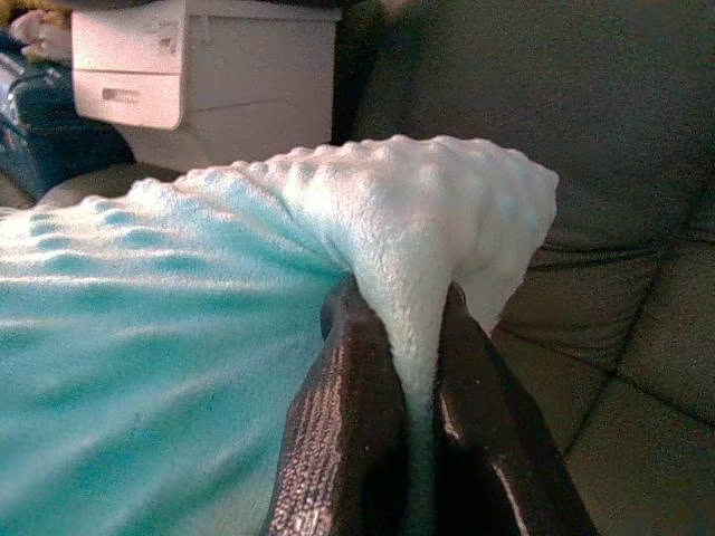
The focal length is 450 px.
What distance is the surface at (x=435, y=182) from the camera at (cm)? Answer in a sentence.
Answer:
The surface at (x=435, y=182) appears at a camera distance of 11.2 cm.
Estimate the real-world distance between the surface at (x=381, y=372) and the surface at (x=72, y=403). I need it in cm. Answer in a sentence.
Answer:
The actual distance between the surface at (x=381, y=372) and the surface at (x=72, y=403) is close to 6.4 cm.
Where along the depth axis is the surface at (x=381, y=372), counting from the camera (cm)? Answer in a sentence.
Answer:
The surface at (x=381, y=372) is at a depth of 6.5 cm.
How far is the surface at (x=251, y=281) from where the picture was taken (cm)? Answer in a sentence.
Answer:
The range from the camera to the surface at (x=251, y=281) is 11.3 cm.
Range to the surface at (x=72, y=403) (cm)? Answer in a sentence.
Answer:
The surface at (x=72, y=403) has a depth from the camera of 8.8 cm.
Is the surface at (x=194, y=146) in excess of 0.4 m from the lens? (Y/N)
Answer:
Y
